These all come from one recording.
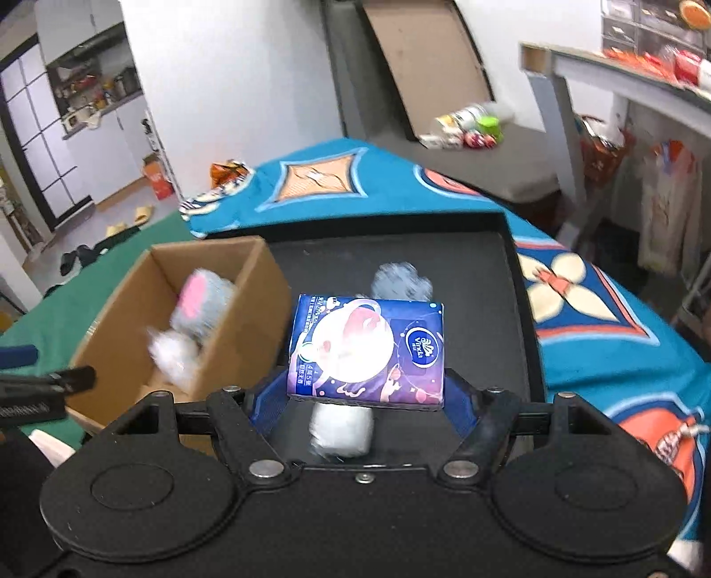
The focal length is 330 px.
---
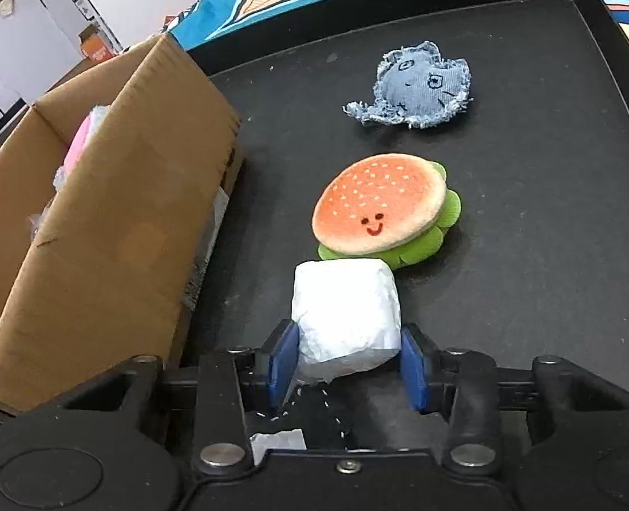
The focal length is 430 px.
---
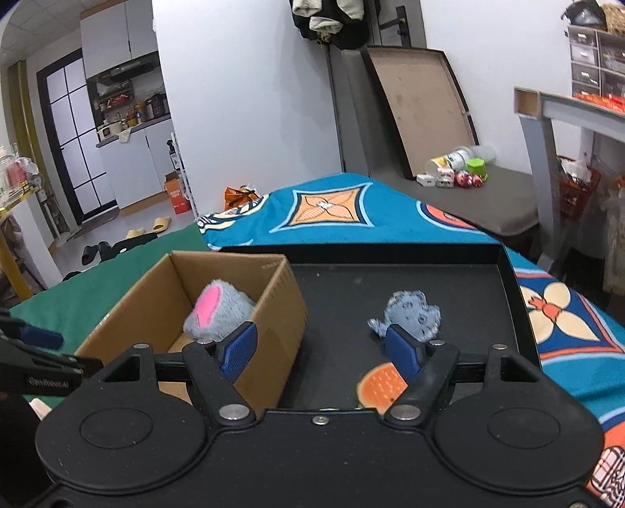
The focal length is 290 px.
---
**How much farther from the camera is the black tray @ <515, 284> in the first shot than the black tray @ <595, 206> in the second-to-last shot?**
0.154 metres

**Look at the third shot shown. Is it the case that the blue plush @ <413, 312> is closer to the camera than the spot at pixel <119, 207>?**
Yes

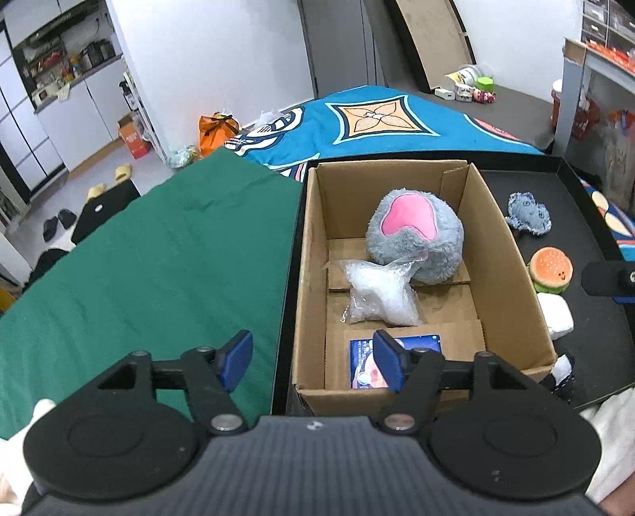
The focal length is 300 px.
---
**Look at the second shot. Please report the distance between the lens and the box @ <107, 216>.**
Roughly 0.156 metres

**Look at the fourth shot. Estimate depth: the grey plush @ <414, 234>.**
Roughly 0.219 metres

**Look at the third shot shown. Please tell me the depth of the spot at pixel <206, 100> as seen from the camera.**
Roughly 1.256 metres

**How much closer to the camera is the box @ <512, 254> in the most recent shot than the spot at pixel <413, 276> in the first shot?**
0.152 metres

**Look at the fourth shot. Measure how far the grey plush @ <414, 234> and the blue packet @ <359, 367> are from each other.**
Roughly 0.109 metres

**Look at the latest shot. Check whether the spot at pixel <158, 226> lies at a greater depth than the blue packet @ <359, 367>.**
Yes

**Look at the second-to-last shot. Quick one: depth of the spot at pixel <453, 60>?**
Roughly 0.743 metres

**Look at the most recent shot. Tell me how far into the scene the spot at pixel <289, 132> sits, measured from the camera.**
Roughly 0.510 metres

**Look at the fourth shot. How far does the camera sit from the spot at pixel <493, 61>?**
Roughly 0.670 metres

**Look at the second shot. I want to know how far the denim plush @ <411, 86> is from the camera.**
Roughly 0.211 metres

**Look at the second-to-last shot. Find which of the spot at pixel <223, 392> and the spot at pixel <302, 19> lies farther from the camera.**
The spot at pixel <302, 19>

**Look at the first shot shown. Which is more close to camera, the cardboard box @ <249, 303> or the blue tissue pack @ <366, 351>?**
The blue tissue pack

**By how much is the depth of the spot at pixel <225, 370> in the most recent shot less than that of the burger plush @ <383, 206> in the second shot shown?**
0.065 metres

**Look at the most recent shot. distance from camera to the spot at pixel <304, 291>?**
Roughly 0.175 metres

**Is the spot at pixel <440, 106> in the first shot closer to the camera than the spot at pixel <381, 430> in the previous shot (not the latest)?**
No

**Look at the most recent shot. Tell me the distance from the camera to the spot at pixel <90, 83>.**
Roughly 1.448 metres

